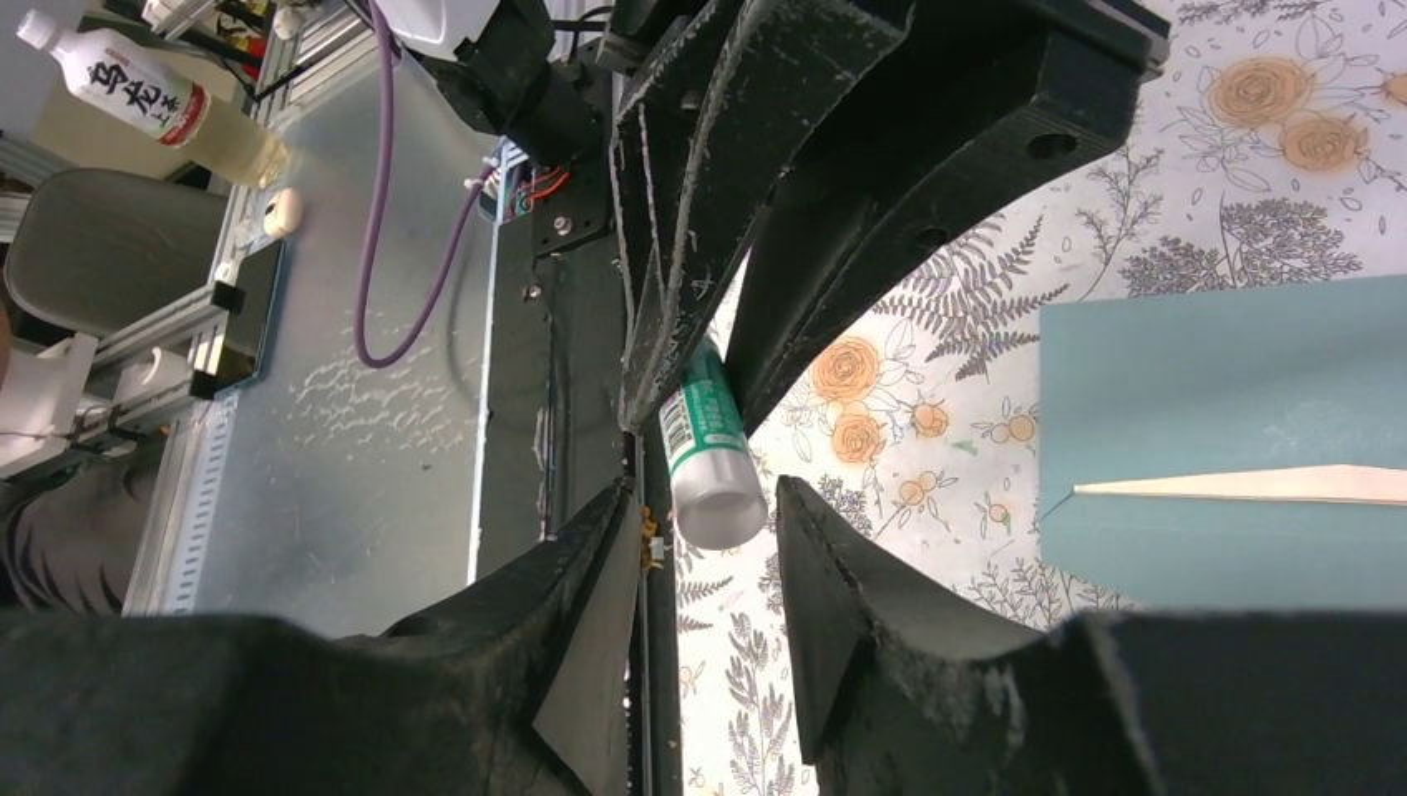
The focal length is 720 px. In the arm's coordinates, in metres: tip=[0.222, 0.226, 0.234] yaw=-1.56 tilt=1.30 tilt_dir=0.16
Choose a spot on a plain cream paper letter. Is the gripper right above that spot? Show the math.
Plain cream paper letter: at (1261, 483)
Going straight down, the gripper lands at: (706, 494)
Gap right in the picture ~ 0.134 m
Gap up in the picture ~ 0.041 m
Picture right, in the arm's axes = (cos(yaw), sin(yaw)) = (cos(-1.56), sin(-1.56)) = (0.011, -1.000)
Picture up, in the arm's axes = (-sin(yaw), cos(yaw)) = (1.000, 0.011)
Move = gap right * picture right + gap up * picture up = 0.134 * (0.011, -1.000) + 0.041 * (1.000, 0.011) = (0.042, -0.134) m
Goal = tip + move = (0.222, 0.226) + (0.042, -0.134) = (0.264, 0.092) m
Distance to move = sqrt(0.042**2 + (-0.134)**2) = 0.140 m
Lined up (within 0.02 m)? 0.140 >= 0.02, so no
